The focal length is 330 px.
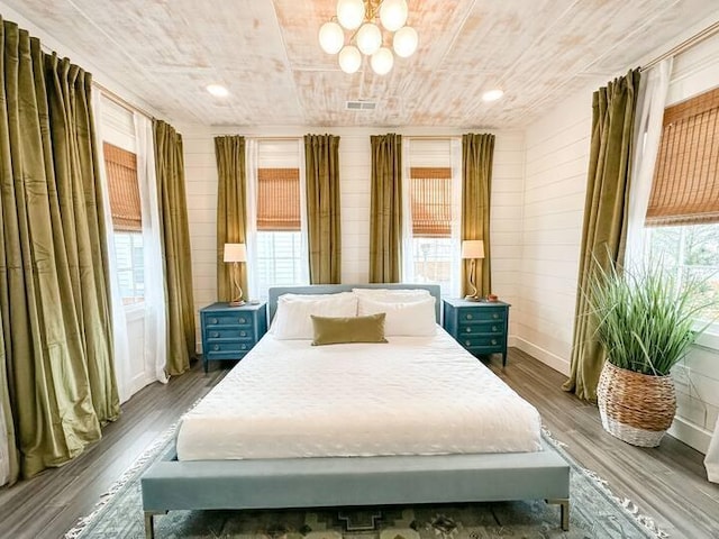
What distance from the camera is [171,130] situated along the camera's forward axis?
3.63m

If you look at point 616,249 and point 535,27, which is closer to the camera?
point 535,27

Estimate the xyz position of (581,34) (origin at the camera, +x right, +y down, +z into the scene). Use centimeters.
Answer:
(154, -163, 227)

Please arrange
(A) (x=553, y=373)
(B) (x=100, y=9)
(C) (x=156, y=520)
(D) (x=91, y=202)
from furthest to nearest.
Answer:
(A) (x=553, y=373)
(D) (x=91, y=202)
(B) (x=100, y=9)
(C) (x=156, y=520)

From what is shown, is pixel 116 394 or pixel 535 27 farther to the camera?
pixel 116 394

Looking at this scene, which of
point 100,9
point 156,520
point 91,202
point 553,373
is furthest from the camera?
point 553,373

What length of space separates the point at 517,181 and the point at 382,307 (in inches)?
99.9

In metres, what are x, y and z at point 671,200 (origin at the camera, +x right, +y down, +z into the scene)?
(2.28, -0.50, 2.39)

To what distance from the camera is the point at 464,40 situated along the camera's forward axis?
2334 millimetres

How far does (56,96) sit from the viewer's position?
2238 mm

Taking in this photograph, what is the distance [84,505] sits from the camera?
1.79 m

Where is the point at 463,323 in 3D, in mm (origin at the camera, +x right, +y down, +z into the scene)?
(1179, 618, 3711)

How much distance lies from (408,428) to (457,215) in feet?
9.96

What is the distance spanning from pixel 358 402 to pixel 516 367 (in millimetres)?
2604

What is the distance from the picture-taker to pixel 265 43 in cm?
234

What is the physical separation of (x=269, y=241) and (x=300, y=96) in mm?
1731

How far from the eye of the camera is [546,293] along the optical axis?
3750mm

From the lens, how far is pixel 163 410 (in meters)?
2.84

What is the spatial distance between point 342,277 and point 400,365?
199cm

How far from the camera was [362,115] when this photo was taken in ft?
11.9

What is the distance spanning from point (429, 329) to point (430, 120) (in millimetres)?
2403

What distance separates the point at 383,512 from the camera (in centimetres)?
172
